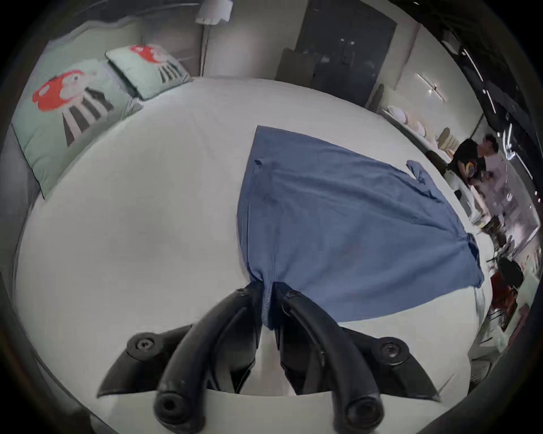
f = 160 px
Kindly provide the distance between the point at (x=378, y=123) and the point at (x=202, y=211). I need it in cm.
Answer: It's about 99.1 centimeters.
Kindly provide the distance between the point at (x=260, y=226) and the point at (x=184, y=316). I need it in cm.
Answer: It's about 11.3 centimeters.
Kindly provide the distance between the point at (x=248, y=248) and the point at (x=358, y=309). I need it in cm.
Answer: It's about 13.1 centimeters.
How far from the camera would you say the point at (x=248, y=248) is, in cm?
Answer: The depth is 15.1 centimeters.
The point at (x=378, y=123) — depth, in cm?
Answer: 67.4 centimeters, roughly.
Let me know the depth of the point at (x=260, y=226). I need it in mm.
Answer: Roughly 166 millimeters.
